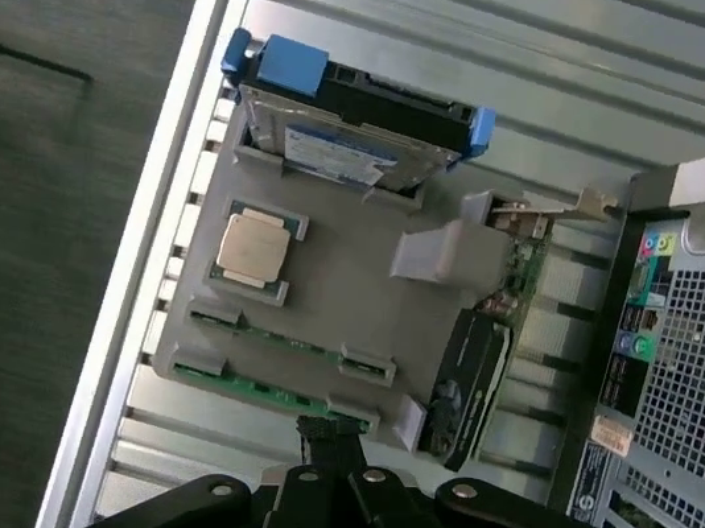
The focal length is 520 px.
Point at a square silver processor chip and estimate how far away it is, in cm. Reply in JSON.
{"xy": [252, 247], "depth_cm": 35.3}
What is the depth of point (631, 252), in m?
0.36
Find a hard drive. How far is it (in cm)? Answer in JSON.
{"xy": [346, 139], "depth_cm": 24.9}
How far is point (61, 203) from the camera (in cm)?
120.7
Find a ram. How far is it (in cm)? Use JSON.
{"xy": [258, 386], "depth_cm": 35.4}
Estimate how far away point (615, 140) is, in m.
0.38
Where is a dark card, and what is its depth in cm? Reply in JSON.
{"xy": [469, 375], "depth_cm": 30.4}
